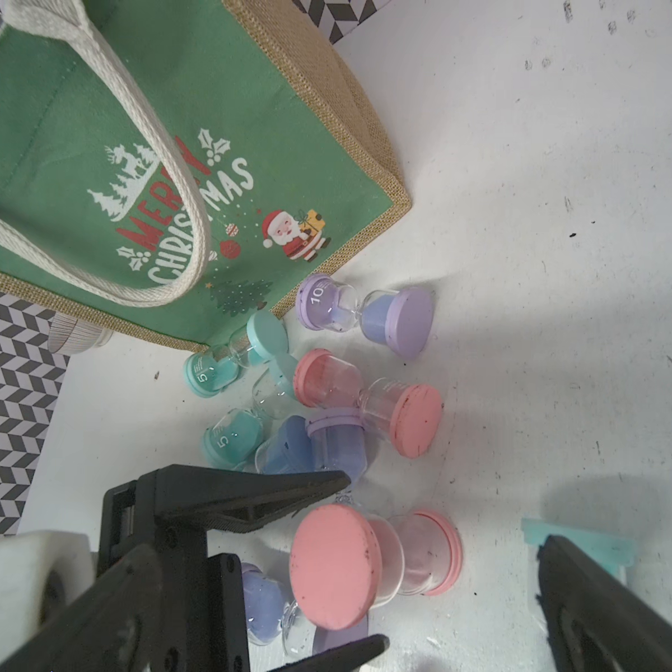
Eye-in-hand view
how far is the coral-pink hourglass at (333, 568) in front of gripper along the direction its pointing
A) 0.083 meters
B) 0.039 meters
Answer: B
